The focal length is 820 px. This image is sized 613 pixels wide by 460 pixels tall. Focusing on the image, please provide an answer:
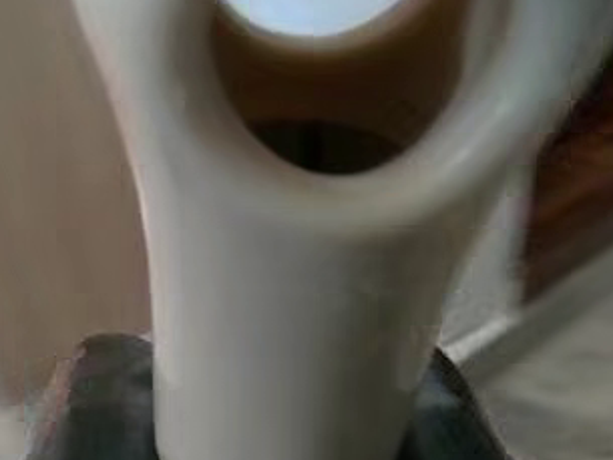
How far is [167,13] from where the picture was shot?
2.50 inches

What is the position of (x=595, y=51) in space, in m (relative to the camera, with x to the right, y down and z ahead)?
(0.024, -0.015, 0.075)

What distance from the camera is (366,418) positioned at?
63mm

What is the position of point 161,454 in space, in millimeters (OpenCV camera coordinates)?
(-12, 19, 67)

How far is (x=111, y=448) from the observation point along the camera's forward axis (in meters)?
0.066

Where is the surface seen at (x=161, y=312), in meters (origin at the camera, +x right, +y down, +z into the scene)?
(-0.011, 0.006, 0.061)

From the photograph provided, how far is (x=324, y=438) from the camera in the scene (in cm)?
6.3

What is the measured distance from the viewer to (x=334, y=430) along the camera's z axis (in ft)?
0.204

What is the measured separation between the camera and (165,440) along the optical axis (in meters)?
0.066

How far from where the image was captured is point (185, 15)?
0.210 ft

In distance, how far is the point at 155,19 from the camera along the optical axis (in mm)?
63

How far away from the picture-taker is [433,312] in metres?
0.063
